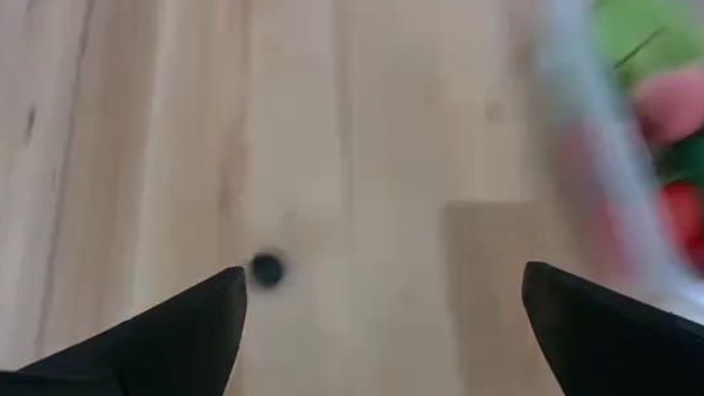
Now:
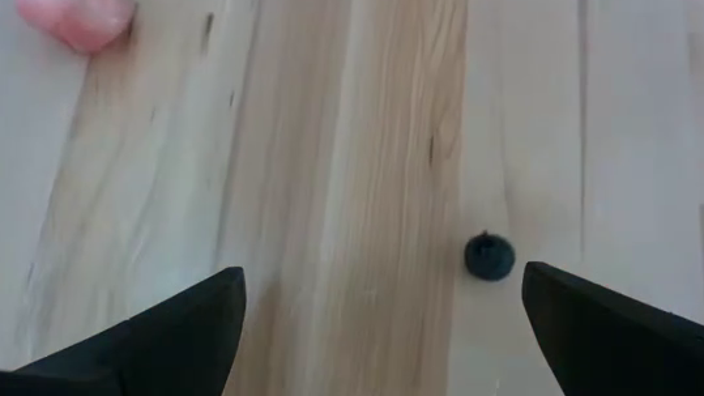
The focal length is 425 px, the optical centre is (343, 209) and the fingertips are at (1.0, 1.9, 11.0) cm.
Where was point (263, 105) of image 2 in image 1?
[81, 175]
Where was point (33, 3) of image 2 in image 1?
out of view
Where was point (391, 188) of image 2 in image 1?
[191, 228]
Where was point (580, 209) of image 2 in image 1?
[344, 223]
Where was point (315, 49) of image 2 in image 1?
[123, 125]
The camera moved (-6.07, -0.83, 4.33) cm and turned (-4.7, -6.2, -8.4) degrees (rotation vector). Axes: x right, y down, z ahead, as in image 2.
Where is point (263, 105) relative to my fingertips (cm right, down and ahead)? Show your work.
Same point in image 1: (81, 175)
Lens distortion: small
Without the rotation = (81, 175) rotated by (4.7, 6.2, 8.4) degrees = (147, 109)
Parallax in x = 147 - 263 = -116 px
Pixels from centre = 147 - 343 = -196 px
Depth = (focal length * move right - pixels from centre * move ahead) / parallax = (425 * (-6.07) - (-196) * 4.33) / (-116) = (-2579.75 - (-848.68)) / (-116) = -1731.07 / (-116) = 14.9 cm
Right of the camera = (x - centre x) * depth / focal length = (263 - 343) * 14.9 / 425 = -2.8 cm
Down from the camera = (y - centre y) * depth / focal length = (105 - 209) * 14.9 / 425 = -3.6 cm
From the fingertips = (right, down, depth) - fingertips = (-2.8, -3.6, 14.9) - (1.0, 1.9, 11.0) = (-3.8, -5.5, 3.9) cm
If I closed now, would that point be between the fingertips? no
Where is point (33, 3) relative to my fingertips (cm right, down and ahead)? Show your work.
Same point in image 1: out of view, so can't triangulate
Depth ≈ 13.0 cm
Right of the camera ≈ -9.7 cm
Down from the camera ≈ -6.4 cm
From the fingertips = (right, down, depth) - fingertips = (-9.7, -6.4, 13.0) - (1.0, 1.9, 11.0) = (-10.7, -8.3, 2.0) cm
If I closed now, would that point be between the fingertips? no
